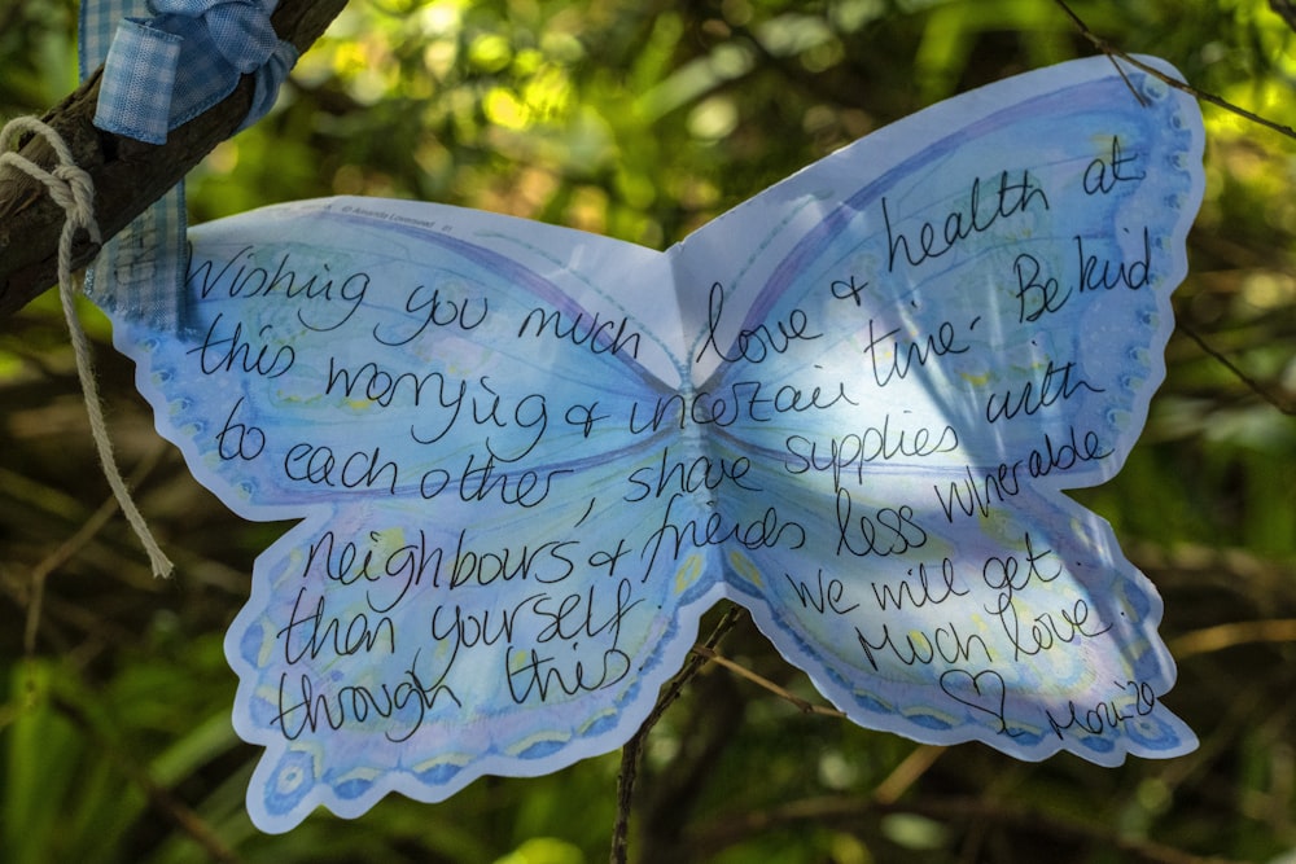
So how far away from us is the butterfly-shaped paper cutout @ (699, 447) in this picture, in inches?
16.7
